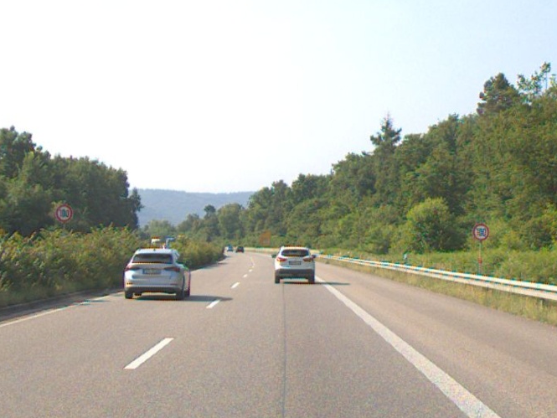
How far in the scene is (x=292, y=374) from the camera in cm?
1672

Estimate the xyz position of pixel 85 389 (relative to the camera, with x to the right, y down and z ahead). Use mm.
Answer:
(-2107, 1882, 14866)

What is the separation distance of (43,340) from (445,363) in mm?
7544

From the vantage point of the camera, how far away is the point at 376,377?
53.7ft

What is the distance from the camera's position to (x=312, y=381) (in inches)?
618

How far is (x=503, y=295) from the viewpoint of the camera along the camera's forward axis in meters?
36.7

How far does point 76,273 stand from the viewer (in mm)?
45039

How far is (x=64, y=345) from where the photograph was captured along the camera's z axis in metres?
21.3

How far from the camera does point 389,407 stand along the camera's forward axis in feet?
43.5

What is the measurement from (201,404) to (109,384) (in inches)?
83.2

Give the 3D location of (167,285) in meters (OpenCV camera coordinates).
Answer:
(-3.13, 2.07, 38.44)

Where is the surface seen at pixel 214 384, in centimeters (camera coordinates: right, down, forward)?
(-74, 191, 1548)

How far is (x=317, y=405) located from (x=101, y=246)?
42388 mm

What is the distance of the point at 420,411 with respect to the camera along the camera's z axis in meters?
12.9

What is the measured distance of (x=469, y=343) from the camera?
22.6m

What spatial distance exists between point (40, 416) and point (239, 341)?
10.7 meters

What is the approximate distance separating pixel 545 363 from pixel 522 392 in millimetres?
3965

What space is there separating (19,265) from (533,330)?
1494 cm
